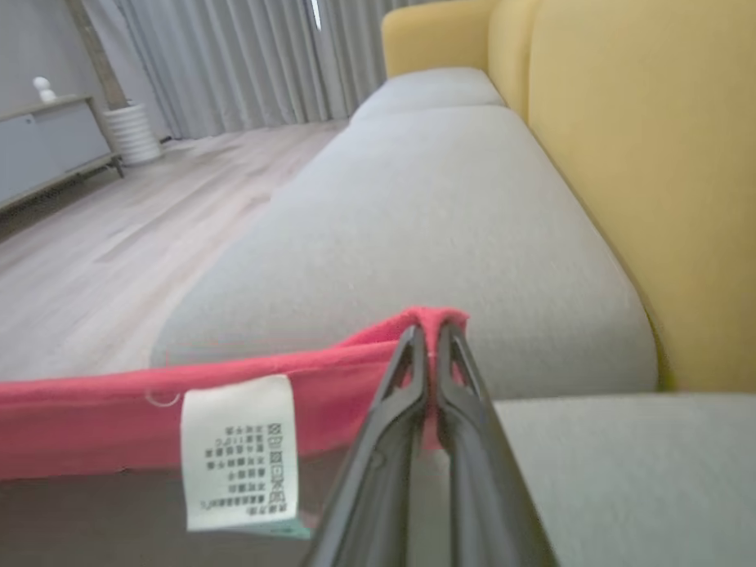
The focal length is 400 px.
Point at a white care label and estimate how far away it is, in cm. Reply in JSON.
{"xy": [239, 449], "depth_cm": 9.5}
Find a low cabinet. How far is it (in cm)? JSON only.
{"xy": [2, 159], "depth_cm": 174.0}
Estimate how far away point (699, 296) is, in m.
0.359
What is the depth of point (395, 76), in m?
2.268
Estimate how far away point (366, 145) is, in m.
0.890
